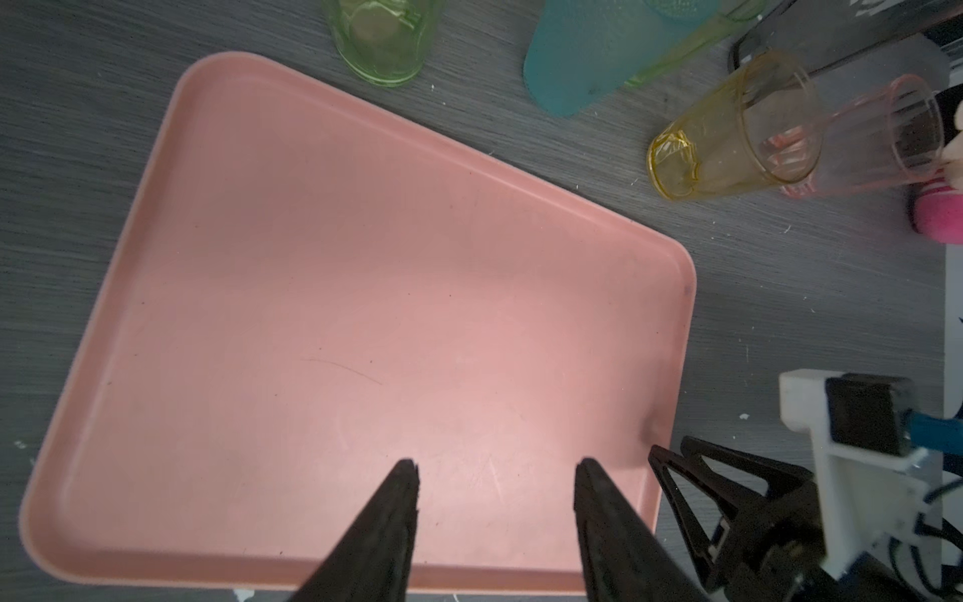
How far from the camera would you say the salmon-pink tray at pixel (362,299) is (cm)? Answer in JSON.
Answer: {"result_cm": 21.9}
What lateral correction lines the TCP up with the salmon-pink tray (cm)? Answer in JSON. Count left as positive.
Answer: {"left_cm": 8.3}
